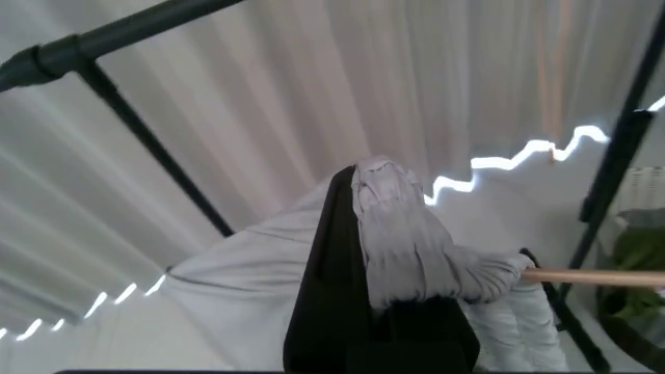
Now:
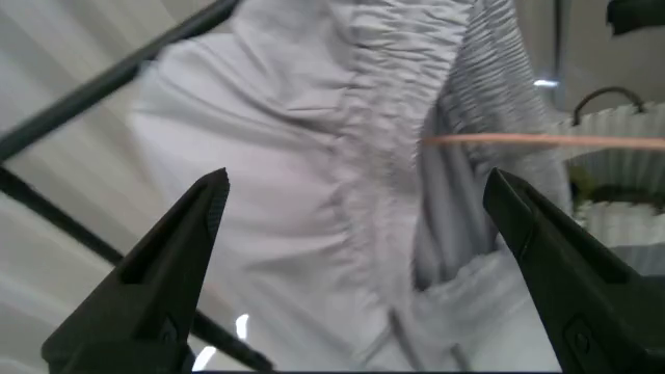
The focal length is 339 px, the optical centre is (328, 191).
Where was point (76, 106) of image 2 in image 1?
[179, 15]
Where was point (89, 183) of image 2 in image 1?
[166, 71]
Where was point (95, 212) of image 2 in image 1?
[165, 101]
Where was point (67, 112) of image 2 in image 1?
[168, 20]
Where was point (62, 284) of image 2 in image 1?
[124, 158]
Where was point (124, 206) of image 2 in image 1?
[193, 103]
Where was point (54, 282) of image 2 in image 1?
[118, 154]
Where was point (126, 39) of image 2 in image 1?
out of view
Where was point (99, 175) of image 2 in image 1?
[177, 66]
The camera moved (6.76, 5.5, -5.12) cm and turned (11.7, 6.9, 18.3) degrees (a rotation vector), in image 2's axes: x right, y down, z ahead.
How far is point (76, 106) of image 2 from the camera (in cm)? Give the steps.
In image 1: (179, 15)
Lens distortion: small
Corrected for the turn = (179, 15) rotated by (-11.7, -6.9, -18.3) degrees = (102, 146)
Disparity in y = 146 − 106 = 40 px
Pixels from centre = 146 − 191 = -45 px
Depth = (focal length × move down − pixels from centre × move ahead) ÷ disparity = (339 × 5.5 − (-45) × (-5.12)) ÷ 40 = (1864.5 − 230.4) ÷ 40 = 1634.1 ÷ 40 = 40.9 cm
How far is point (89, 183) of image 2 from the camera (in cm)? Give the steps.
In image 1: (166, 71)
Lens distortion: small
Corrected for the turn = (166, 71) rotated by (-11.7, -6.9, -18.3) degrees = (100, 202)
Disparity in y = 202 − 183 = 19 px
Pixels from centre = 202 − 191 = 11 px
Depth = (focal length × move down − pixels from centre × move ahead) ÷ disparity = (339 × 5.5 − 11 × (-5.12)) ÷ 19 = (1864.5 − (-56.32)) ÷ 19 = 1920.82 ÷ 19 = 101.1 cm
